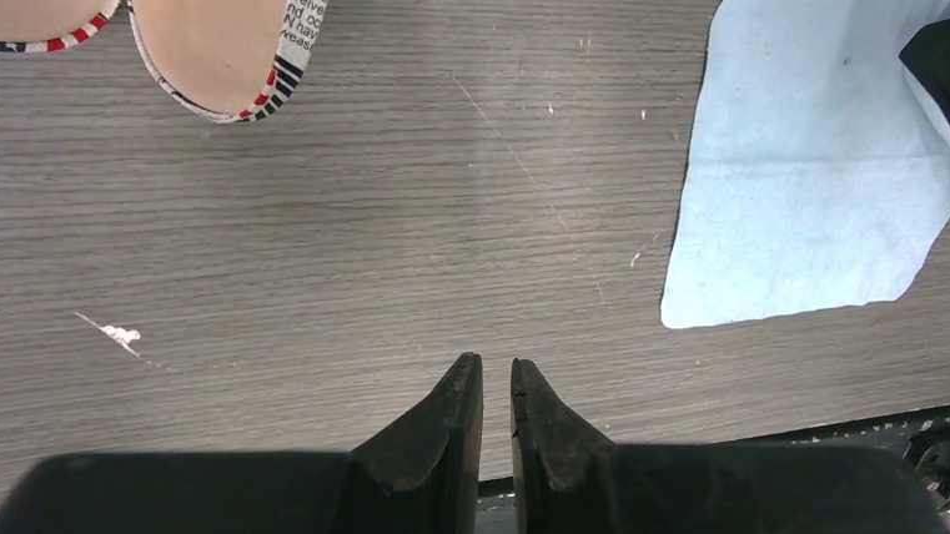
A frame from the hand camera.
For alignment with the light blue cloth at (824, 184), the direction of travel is right.
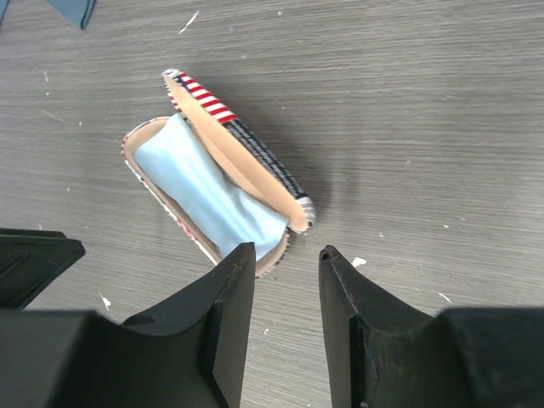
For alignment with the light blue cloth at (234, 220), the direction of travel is left.
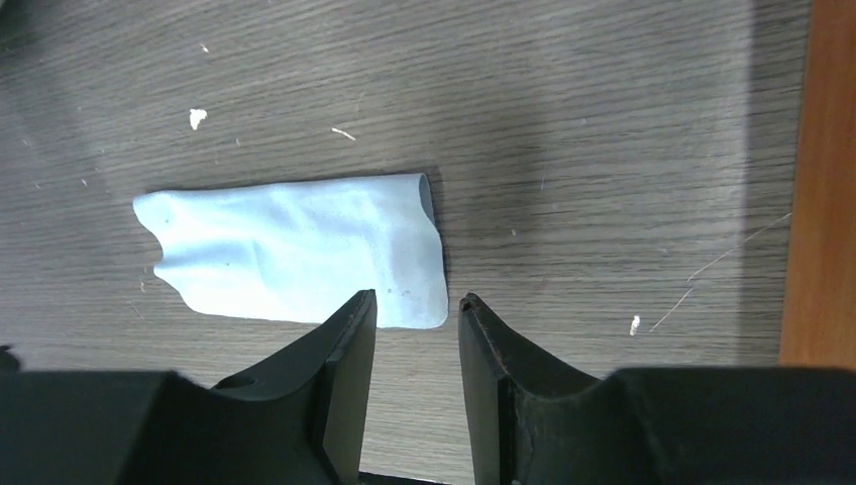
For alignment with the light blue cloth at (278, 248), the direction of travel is left.
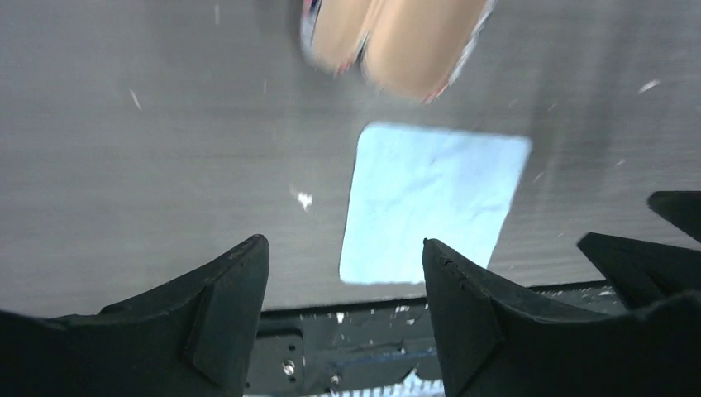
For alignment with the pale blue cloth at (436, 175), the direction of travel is right.
